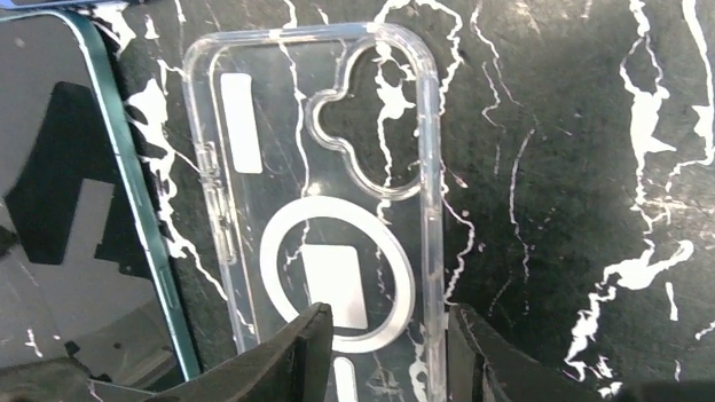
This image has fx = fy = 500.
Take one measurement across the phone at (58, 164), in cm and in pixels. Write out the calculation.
Real size ≈ 15.2 cm
Edge pixels: (13, 17), (126, 385)
Size in the image = √((126 − 13)² + (385 − 17)²) = 385 px
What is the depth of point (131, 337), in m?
0.21
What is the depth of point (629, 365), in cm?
14.3
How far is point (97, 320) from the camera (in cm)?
21.6
